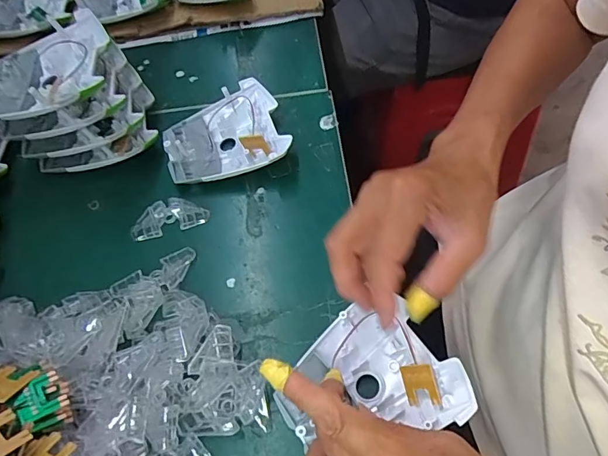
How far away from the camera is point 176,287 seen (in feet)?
1.173

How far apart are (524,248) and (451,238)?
5.40 inches

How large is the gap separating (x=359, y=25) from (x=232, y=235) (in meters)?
0.474

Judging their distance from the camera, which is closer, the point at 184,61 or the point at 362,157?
the point at 184,61

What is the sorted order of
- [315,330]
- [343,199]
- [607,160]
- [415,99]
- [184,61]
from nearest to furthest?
[607,160], [315,330], [343,199], [184,61], [415,99]

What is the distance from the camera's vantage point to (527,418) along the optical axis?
348 mm

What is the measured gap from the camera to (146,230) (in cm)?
39.5

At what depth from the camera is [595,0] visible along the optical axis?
26.3 cm

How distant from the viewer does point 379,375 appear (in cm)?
30.8

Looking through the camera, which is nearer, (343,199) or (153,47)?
(343,199)

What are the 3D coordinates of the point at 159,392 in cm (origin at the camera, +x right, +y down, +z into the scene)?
(-9.4, 10.8, 30.4)

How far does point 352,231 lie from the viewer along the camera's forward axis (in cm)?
27.3

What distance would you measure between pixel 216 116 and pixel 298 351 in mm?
240

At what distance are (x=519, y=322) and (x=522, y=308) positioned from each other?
0.040 ft

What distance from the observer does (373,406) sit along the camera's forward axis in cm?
30.1

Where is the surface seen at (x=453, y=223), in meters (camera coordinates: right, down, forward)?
(0.088, -0.003, 0.271)

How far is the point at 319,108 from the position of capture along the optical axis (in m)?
0.454

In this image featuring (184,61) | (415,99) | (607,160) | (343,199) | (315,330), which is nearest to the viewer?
(607,160)

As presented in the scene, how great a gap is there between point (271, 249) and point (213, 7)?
314 mm

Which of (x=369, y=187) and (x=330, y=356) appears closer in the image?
(x=369, y=187)

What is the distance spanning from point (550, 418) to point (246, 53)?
44.6 cm

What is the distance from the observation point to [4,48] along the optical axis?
0.537 m

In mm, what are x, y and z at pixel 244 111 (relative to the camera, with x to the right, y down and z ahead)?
(-57, -113, 446)
